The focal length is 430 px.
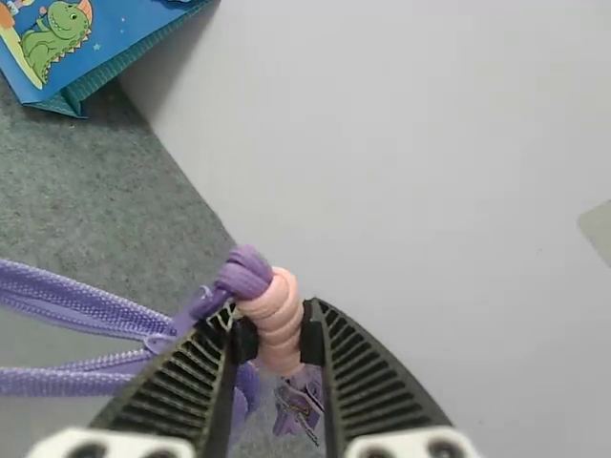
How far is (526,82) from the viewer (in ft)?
1.320

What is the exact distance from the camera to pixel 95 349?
0.416m

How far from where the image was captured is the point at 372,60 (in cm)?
46.6

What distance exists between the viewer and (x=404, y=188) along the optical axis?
1.596ft

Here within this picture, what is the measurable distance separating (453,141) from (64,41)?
47.6 centimetres

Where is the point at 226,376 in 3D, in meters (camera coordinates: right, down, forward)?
(-0.018, 0.036, 0.104)

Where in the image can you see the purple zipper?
(86,306)

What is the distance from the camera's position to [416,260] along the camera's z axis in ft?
1.636

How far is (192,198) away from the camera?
63.4 centimetres

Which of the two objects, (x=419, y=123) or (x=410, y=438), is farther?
(x=419, y=123)

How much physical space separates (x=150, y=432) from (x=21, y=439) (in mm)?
349

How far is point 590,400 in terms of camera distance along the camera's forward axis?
437 mm

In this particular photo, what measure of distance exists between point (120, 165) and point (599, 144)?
555 millimetres

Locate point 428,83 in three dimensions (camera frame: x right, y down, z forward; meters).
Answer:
(0.131, -0.146, 0.446)

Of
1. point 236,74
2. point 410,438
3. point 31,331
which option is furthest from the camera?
point 236,74

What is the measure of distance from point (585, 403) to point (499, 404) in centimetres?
8.4

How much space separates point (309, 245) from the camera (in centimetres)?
57.3
